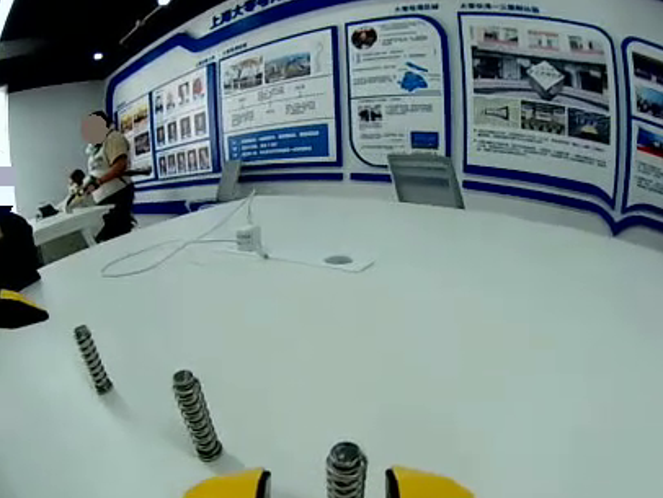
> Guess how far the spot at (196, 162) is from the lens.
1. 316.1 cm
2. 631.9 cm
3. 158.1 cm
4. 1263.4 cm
1
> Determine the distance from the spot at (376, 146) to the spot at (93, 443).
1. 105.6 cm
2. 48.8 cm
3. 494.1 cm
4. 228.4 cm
4
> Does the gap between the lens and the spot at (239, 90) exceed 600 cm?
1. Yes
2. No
2
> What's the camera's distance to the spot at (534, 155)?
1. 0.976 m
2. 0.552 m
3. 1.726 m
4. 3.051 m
3
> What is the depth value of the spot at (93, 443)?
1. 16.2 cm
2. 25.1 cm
1
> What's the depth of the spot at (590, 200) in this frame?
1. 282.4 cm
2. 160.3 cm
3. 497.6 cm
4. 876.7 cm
2
